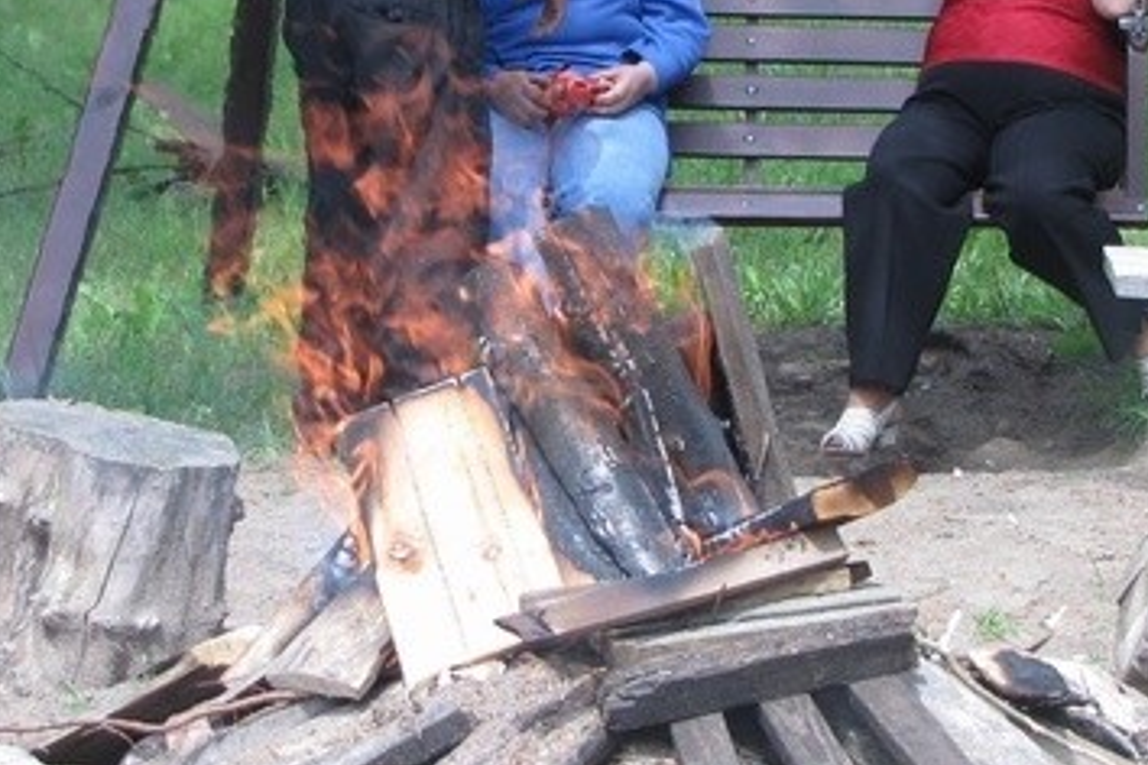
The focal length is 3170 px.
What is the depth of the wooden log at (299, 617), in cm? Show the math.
Endpoints: (357, 547), (229, 688)
True size ≈ 28.8 cm
Apparent size = √((357 - 229)² + (688 - 547)²) = 190 px
Distance = focal length × true size / apparent size = 3170 × 28.8 / 190 = 480.5 cm
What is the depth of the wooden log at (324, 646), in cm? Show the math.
Endpoints: (269, 686), (372, 582)
True size ≈ 21.2 cm
Apparent size = √((372 - 269)² + (686 - 582)²) = 146 px
Distance = focal length × true size / apparent size = 3170 × 21.2 / 146 = 460.3 cm
